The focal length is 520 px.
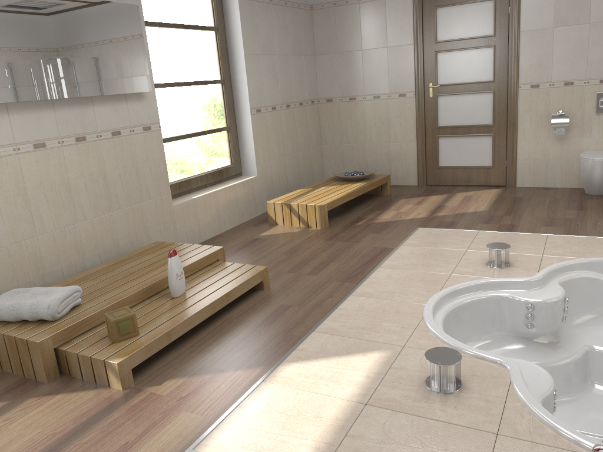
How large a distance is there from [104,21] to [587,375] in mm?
3776

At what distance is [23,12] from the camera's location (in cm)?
296

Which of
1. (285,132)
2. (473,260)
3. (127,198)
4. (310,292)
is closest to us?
(310,292)

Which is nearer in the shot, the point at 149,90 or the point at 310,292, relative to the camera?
the point at 310,292

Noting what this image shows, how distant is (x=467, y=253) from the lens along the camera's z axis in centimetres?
370

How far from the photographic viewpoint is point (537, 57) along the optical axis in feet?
16.9

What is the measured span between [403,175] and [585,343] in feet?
10.8

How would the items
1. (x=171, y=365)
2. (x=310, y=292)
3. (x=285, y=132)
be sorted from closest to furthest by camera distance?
1. (x=171, y=365)
2. (x=310, y=292)
3. (x=285, y=132)

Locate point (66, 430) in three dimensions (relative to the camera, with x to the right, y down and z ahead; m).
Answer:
(-0.95, 0.82, 2.10)

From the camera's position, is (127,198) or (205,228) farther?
(205,228)

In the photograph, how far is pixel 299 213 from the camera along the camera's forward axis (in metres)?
4.75

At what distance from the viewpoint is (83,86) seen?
3333mm

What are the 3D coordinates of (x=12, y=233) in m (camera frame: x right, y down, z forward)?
(-1.69, 0.04, 3.05)

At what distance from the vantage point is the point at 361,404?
6.90ft

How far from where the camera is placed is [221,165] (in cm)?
507

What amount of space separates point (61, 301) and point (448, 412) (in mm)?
1913

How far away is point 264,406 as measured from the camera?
2.15 meters

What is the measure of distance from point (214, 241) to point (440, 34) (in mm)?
3277

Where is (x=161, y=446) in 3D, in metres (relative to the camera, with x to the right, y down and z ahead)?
(-0.53, 0.83, 1.96)

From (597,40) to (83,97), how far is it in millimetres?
4545

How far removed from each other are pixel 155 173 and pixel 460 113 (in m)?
3.40

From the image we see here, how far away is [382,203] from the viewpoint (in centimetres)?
537

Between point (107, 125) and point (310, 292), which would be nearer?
point (310, 292)
